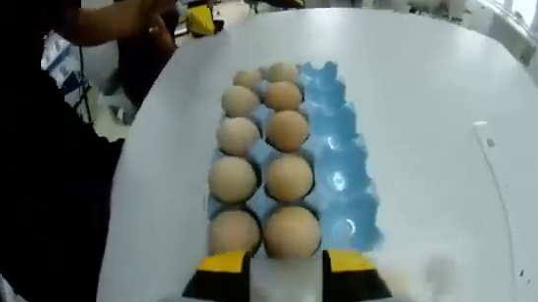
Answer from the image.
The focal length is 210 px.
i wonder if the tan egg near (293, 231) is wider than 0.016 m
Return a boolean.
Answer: true
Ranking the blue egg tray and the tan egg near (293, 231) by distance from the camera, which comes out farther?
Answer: The blue egg tray is more distant.
